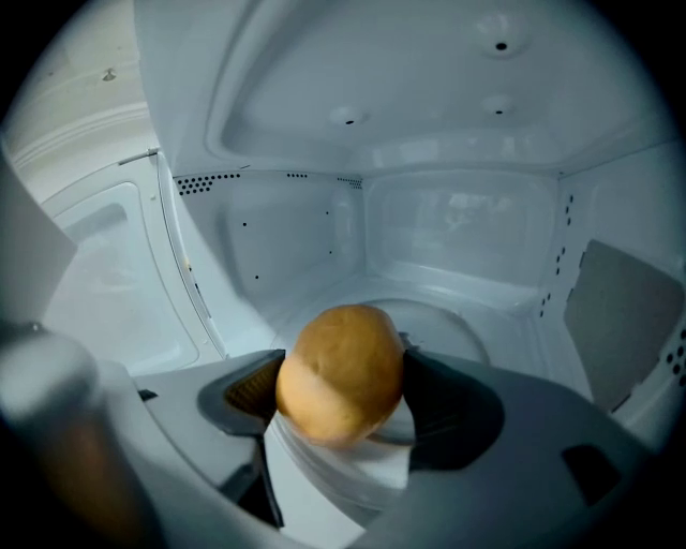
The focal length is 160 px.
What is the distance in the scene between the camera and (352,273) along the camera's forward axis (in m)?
0.291

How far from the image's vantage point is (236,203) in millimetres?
136

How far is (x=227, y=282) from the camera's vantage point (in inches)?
5.66

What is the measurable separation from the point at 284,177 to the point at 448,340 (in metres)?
0.249

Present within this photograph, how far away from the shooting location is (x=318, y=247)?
24.3 centimetres

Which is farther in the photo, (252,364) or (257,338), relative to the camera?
(257,338)

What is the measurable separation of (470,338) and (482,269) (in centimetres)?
11.4

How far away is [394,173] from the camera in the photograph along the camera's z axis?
214 millimetres

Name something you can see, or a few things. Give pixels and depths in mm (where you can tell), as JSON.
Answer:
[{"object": "round golden-brown bun", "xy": [341, 371], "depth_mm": 59}, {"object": "glass turntable", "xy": [451, 321]}]

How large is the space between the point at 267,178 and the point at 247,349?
0.605 feet

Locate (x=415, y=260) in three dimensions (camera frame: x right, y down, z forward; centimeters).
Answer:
(12.1, -2.1, 25.7)

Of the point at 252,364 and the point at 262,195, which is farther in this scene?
the point at 262,195

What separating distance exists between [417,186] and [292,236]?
7.65 inches

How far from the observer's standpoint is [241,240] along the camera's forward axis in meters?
0.150

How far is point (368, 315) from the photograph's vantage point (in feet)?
0.275

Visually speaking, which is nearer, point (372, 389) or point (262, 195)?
point (372, 389)

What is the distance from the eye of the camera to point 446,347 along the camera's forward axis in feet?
0.430

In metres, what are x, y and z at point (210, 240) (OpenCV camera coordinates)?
(-0.122, -0.029, 0.123)
